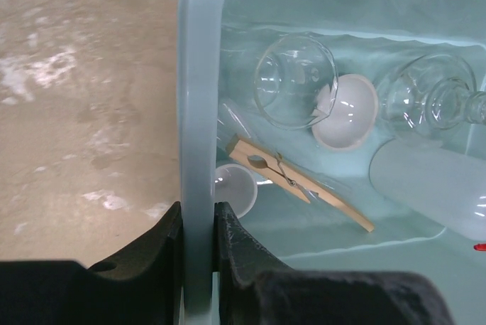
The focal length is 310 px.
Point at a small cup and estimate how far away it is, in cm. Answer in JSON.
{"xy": [235, 178], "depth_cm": 23.0}
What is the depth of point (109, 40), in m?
0.219
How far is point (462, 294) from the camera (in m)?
0.232
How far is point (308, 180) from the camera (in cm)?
23.6
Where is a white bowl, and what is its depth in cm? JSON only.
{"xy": [342, 131], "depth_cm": 26.0}
